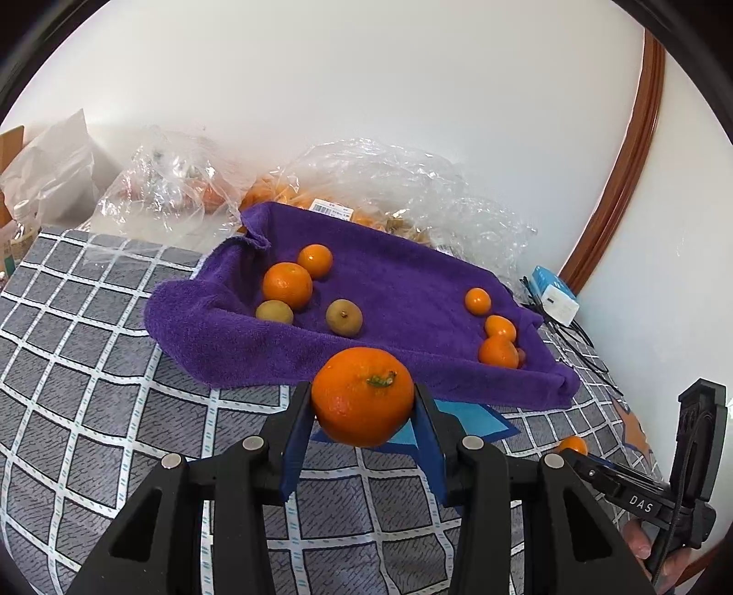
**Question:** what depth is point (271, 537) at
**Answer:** 9 centimeters

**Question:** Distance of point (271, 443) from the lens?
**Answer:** 8 centimeters

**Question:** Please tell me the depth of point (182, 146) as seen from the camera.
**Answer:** 24 centimeters

